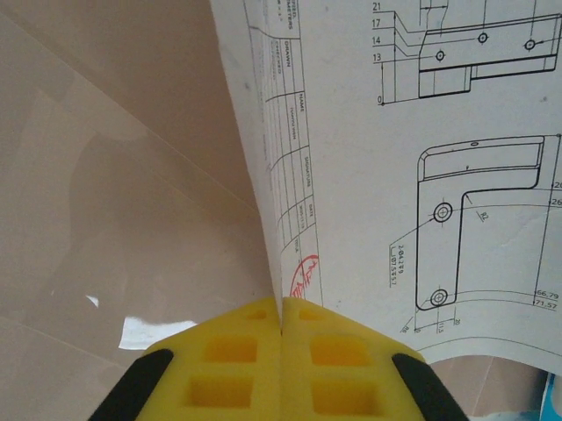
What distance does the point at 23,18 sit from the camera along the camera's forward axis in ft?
0.289

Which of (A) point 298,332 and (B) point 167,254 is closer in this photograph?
(A) point 298,332

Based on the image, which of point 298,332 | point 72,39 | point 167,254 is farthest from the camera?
point 167,254

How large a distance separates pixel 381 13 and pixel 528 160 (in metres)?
0.082

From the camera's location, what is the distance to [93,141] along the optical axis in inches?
3.95

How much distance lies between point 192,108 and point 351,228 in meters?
0.069

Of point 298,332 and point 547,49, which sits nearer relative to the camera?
point 298,332

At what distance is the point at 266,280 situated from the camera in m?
0.127

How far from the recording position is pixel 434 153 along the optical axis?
0.126 metres

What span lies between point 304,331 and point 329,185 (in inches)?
2.38

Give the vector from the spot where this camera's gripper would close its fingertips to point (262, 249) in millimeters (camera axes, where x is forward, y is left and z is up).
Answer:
(28, 7, 15)

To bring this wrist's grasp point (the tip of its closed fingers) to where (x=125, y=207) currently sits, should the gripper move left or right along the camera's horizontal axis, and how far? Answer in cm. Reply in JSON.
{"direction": "left", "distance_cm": 5.0}

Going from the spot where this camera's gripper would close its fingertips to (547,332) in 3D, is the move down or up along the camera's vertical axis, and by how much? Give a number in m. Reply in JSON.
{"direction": "down", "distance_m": 0.027}

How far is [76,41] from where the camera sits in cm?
9.2

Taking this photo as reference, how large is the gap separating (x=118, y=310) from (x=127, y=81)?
7.5 cm

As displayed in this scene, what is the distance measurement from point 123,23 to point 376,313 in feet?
0.444

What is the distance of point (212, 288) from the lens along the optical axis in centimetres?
12.3

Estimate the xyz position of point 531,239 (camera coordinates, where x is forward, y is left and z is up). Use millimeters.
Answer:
(144, -107, -13)

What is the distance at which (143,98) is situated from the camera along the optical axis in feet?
0.328

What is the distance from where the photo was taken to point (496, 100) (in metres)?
0.124

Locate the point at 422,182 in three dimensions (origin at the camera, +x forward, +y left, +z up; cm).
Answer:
(12.9, -5.4, 1.0)

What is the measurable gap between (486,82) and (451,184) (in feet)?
0.125

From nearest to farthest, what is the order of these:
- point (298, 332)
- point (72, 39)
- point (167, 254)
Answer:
point (298, 332), point (72, 39), point (167, 254)

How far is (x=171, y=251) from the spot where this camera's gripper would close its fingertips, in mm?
45

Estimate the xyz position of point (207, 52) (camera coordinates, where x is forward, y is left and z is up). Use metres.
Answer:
(0.100, 0.021, 0.046)

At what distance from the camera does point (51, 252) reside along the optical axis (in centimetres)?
10.7

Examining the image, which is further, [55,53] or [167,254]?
[167,254]
